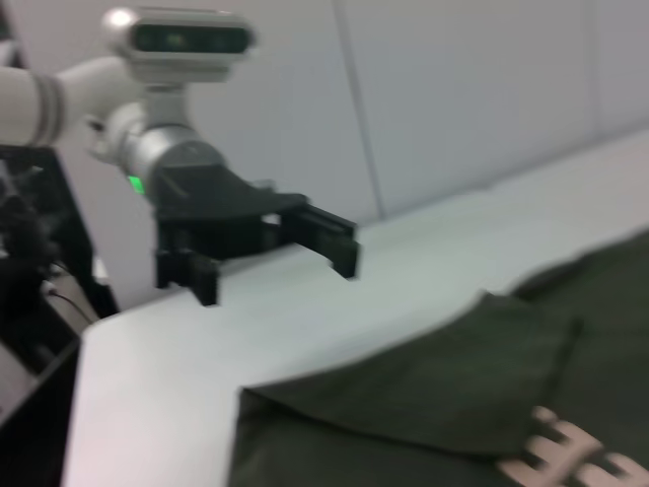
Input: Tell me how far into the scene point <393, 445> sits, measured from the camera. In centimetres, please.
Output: 43.5 centimetres.
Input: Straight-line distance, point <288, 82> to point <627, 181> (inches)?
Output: 18.5 inches.
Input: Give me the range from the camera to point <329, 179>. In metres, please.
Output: 0.903 metres.
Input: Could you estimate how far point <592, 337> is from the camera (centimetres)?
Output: 49.1 centimetres.
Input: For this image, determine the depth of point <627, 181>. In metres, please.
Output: 0.818 metres.
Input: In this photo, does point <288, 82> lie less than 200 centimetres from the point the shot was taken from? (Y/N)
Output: Y.
